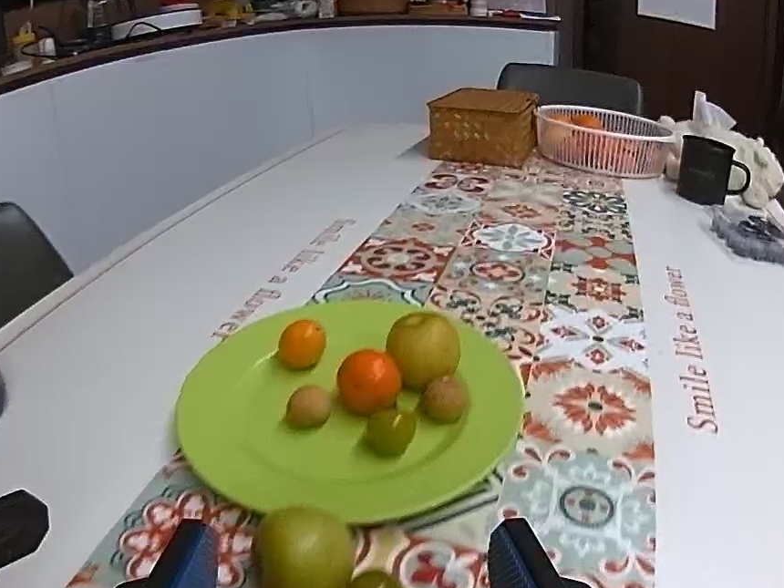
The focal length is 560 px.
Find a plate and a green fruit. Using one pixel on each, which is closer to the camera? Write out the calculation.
Plate: pixel (235, 439), depth ≈ 33.5 cm
Green fruit: pixel (301, 546), depth ≈ 22.9 cm
Compare the depths: 22.9 < 33.5
Closer: green fruit
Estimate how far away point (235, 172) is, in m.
1.601
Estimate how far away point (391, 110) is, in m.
1.864
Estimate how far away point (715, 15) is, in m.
1.514
